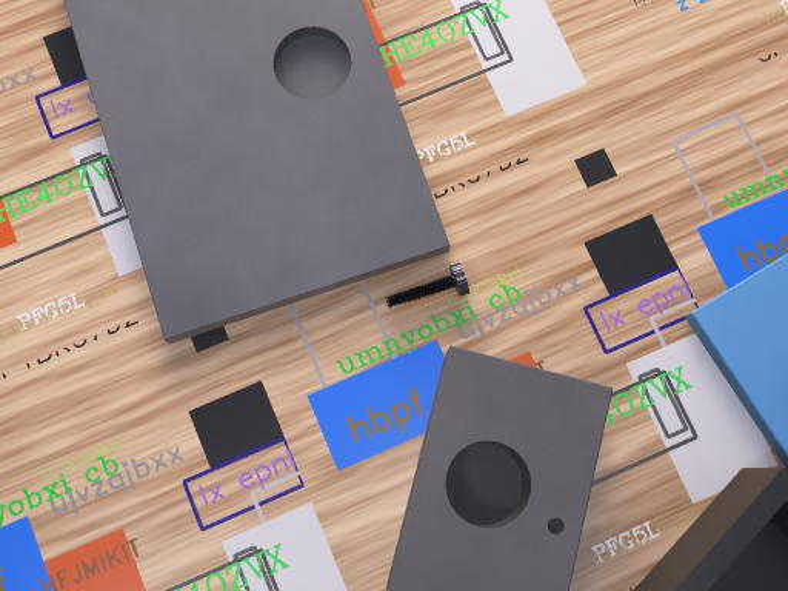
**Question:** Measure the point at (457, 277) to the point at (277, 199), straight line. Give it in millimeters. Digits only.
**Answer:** 70

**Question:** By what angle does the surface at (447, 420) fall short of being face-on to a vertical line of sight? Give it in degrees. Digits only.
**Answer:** 0

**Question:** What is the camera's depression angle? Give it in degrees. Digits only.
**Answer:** 79

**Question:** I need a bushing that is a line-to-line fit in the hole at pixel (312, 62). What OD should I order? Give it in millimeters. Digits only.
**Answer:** 29

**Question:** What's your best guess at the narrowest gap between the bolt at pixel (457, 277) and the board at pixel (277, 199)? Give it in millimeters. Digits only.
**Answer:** 6

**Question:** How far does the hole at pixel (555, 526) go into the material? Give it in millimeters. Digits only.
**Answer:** 5

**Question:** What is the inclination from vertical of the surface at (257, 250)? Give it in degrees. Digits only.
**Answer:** 90

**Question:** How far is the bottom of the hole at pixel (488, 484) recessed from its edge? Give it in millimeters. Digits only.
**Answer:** 19

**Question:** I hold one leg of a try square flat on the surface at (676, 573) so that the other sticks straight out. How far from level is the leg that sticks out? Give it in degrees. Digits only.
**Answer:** 0

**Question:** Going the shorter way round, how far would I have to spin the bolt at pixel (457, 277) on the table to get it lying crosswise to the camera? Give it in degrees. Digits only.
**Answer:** 19

